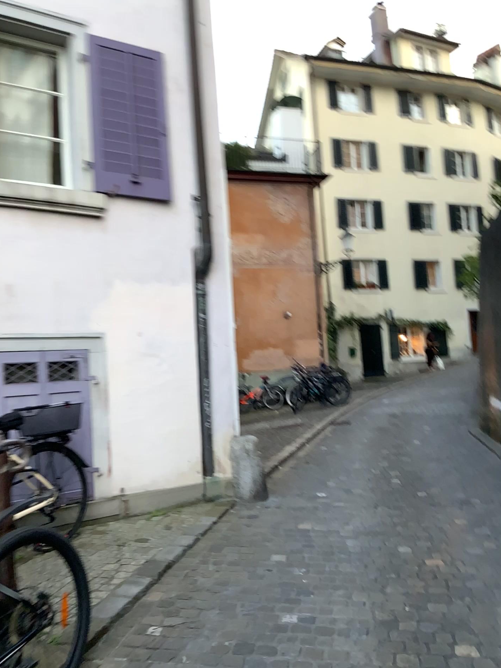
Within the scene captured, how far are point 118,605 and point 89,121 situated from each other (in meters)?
3.60

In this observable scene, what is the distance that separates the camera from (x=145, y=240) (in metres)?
4.80

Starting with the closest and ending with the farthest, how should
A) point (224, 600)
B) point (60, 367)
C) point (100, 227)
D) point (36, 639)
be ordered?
point (36, 639) < point (224, 600) < point (60, 367) < point (100, 227)

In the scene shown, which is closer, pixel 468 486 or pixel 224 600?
pixel 224 600

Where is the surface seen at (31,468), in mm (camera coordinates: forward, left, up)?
(3818, 1479, -906)

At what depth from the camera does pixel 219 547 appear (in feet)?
12.1

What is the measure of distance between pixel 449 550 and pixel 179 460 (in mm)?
2229

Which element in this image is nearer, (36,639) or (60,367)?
(36,639)

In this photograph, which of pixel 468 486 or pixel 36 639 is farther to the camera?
pixel 468 486

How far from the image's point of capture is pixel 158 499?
456 centimetres

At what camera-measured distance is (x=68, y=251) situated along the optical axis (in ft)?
14.5

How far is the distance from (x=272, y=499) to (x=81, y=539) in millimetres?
1593

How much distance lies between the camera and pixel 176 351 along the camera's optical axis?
4.85 meters

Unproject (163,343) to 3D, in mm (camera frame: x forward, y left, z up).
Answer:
(4785, 736, -83)

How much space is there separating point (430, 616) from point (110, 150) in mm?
4004

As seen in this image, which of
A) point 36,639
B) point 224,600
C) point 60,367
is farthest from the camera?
point 60,367

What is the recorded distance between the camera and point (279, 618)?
273 cm

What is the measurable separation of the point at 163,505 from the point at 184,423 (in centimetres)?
69

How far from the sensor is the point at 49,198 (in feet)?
14.2

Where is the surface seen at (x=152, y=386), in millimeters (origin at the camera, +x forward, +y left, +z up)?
(4687, 809, -433)

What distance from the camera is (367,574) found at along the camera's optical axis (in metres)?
3.20

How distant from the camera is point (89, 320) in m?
4.45

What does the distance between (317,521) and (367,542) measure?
53 cm
